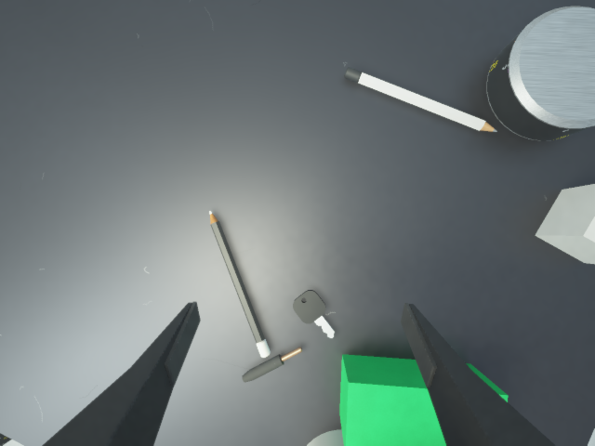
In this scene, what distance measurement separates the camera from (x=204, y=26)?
0.250m

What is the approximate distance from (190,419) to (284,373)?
86mm

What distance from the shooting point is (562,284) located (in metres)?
0.225

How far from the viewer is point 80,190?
9.92 inches

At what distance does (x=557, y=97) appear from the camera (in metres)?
0.196

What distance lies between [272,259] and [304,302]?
1.67 inches

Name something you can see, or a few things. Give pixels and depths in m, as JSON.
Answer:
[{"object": "key", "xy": [312, 310], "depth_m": 0.232}, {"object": "pencil", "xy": [239, 287], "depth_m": 0.233}, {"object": "can", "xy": [547, 76], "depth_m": 0.197}, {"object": "block", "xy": [389, 403], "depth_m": 0.187}, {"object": "plug", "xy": [269, 365], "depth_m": 0.229}]

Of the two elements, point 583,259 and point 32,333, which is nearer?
point 583,259

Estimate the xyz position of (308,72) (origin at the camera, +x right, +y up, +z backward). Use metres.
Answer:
(0.009, 0.125, -0.243)

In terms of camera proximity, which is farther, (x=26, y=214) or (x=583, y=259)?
(x=26, y=214)

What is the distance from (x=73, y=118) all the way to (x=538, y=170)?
385mm

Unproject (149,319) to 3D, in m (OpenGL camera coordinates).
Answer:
(-0.123, -0.080, -0.244)

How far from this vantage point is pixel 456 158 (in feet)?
0.765

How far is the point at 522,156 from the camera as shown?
23.0cm

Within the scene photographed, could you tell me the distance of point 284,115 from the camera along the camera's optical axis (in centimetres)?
24.3

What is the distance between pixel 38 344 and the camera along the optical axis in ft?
0.819

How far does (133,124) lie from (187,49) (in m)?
0.078
